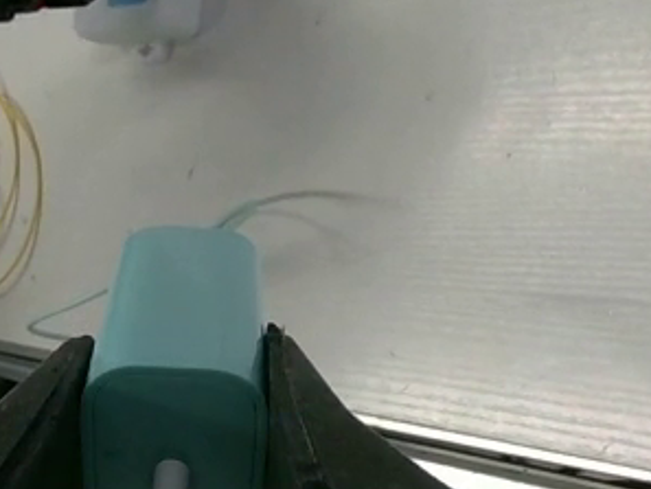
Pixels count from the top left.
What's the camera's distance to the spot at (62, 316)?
53.0 cm
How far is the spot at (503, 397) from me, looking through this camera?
34.5 cm
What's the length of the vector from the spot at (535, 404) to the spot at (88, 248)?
29.2 cm
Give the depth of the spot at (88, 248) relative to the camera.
51.5 cm
